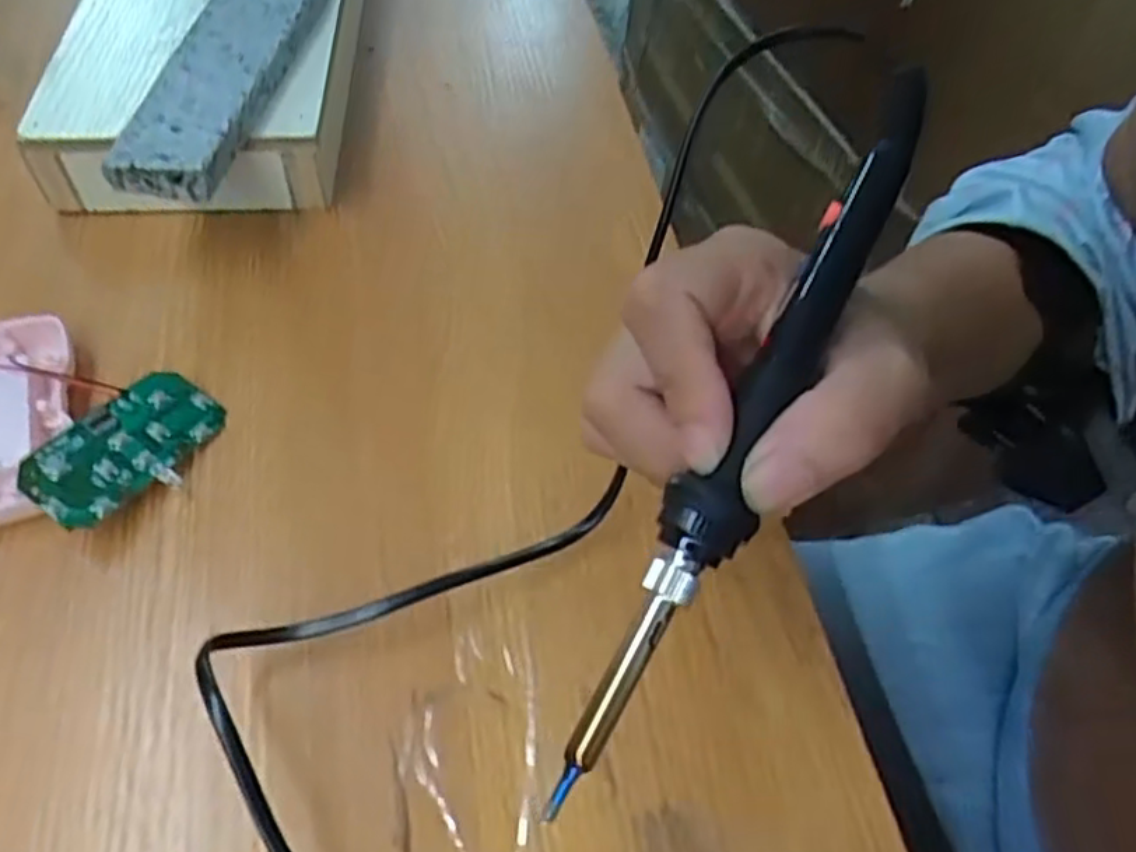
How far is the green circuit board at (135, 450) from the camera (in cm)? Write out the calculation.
Opposite edges: (41, 511), (212, 396)
Real size ≈ 7.7 cm
Apparent size = √((212 − 41)² + (511 − 396)²) = 206 px
Focal length ≈ 870 px
Depth = focal length × real size ÷ apparent size = 870 × 7.7 ÷ 206 = 32.5 cm
